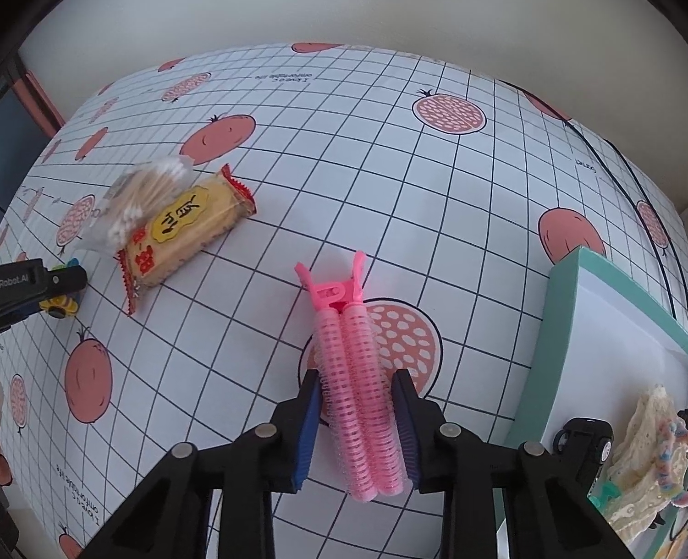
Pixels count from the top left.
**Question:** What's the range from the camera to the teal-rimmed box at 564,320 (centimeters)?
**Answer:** 10.3 centimeters or so.

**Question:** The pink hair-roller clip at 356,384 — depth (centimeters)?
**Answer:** It's roughly 10.9 centimeters from the lens.

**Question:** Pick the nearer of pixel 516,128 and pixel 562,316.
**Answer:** Pixel 562,316, by the look of it.

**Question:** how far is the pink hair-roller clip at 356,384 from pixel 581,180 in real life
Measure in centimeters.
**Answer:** 25.2 centimeters or so.

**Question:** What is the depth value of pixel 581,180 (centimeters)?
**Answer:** I'd estimate 17.2 centimeters.

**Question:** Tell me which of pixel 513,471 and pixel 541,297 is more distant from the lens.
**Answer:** Probably pixel 541,297.

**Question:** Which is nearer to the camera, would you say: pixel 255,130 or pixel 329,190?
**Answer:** Going with pixel 329,190.

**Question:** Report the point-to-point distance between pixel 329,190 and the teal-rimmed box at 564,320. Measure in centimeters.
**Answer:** Just about 14.9 centimeters.

